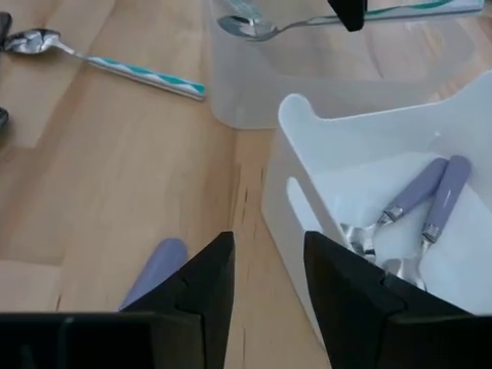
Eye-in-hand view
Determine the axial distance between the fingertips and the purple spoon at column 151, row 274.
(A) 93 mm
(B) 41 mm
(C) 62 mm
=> C
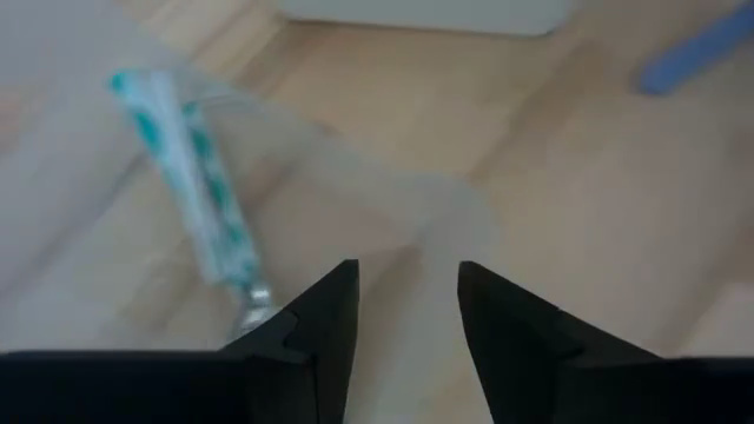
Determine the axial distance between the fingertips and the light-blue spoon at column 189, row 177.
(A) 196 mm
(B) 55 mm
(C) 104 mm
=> C
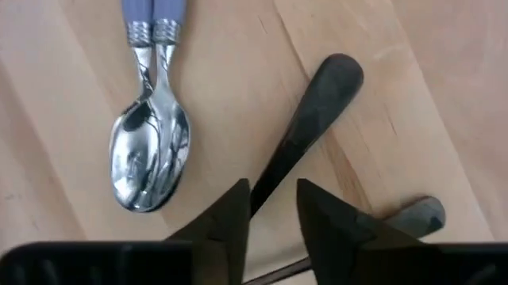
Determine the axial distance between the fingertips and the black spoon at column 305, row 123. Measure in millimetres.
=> 7 mm.
